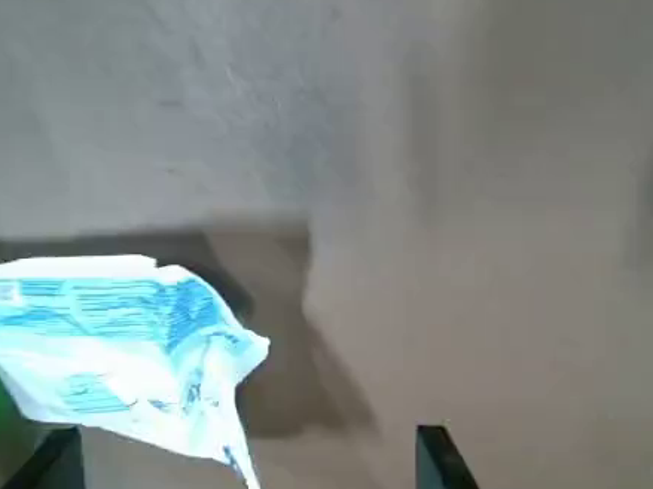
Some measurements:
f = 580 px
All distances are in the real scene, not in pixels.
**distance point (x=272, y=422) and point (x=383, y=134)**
0.183 m

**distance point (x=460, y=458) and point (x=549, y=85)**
0.106 m

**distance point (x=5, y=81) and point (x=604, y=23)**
0.221 m

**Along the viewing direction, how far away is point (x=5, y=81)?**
0.230 m

